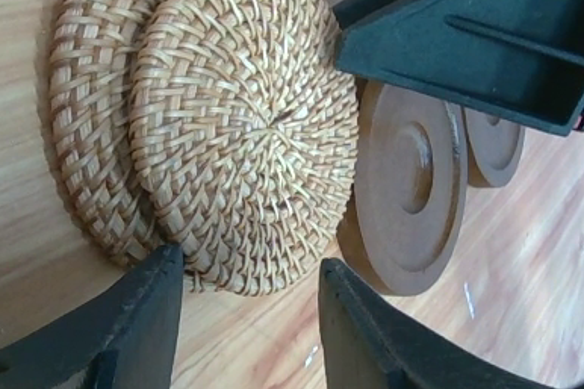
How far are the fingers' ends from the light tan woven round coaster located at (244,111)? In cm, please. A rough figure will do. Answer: 4 cm.
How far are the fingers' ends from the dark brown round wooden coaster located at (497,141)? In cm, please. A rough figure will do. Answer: 23 cm.
